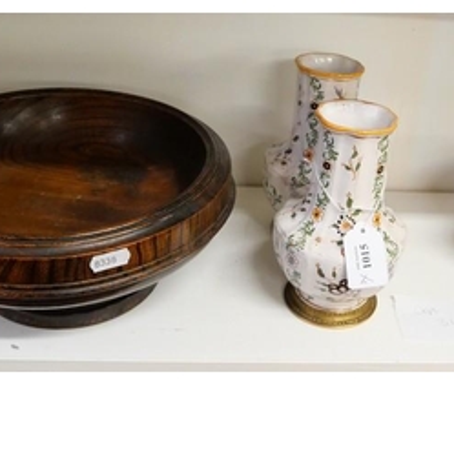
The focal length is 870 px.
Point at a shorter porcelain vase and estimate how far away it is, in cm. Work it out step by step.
Position in the image: (340, 216)
Opposite edges: (321, 325), (358, 101)
Apparent size = √((358 - 321)² + (325 - 101)²) = 227 px
True size ≈ 19.2 cm
Depth = focal length · true size / apparent size = 870 · 19.2 / 227 = 73.6 cm
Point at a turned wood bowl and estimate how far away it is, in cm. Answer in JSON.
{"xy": [51, 199], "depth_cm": 81.8}
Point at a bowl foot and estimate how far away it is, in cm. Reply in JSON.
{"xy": [75, 312], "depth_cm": 75.9}
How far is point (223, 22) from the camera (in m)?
0.88
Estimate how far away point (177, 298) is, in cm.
80.6
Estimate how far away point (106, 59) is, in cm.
89.6
